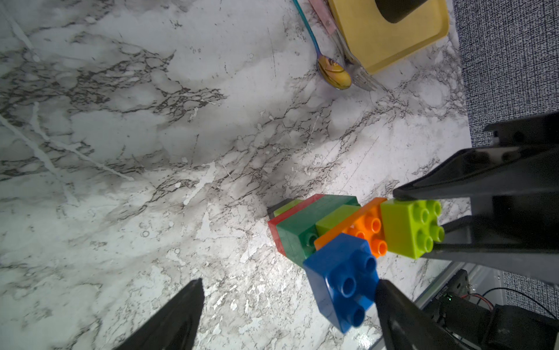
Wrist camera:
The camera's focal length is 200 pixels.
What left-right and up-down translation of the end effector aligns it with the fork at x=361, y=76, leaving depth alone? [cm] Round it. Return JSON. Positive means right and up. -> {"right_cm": 11, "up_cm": 8}
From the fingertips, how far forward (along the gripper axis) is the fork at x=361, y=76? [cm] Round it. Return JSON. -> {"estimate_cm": 25}
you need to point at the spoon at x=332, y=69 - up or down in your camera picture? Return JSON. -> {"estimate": "up"}
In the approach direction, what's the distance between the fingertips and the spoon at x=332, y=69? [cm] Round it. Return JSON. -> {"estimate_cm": 22}
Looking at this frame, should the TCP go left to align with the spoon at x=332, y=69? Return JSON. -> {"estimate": false}
